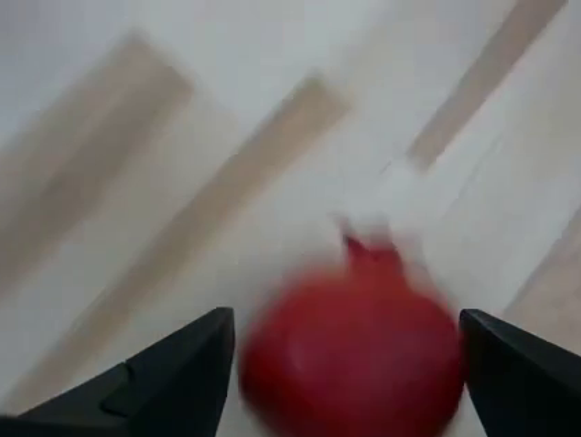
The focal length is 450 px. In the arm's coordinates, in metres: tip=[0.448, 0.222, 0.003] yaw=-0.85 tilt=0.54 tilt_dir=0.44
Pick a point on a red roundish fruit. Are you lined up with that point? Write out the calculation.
Red roundish fruit: pixel (354, 372)
Where the gripper would land: (349, 327)
Error right in the picture ~ -0.007 m
Error up in the picture ~ -0.008 m
Picture right, in the arm's axes = (cos(yaw), sin(yaw)) = (cos(-0.85), sin(-0.85)) = (0.660, -0.751)
Picture up, in the arm's axes = (-sin(yaw), cos(yaw)) = (0.751, 0.660)
Move = error right * picture right + error up * picture up = -0.007 * (0.660, -0.751) + (-0.008) * (0.751, 0.660) = (-0.011, 0.000) m
Target = tip + move = (0.448, 0.222) + (-0.011, 0.000) = (0.437, 0.222) m
Distance to move = sqrt((-0.011)**2 + 0.000**2) = 0.011 m
Lined up (within 0.02 m)? 0.011 < 0.02, so yes
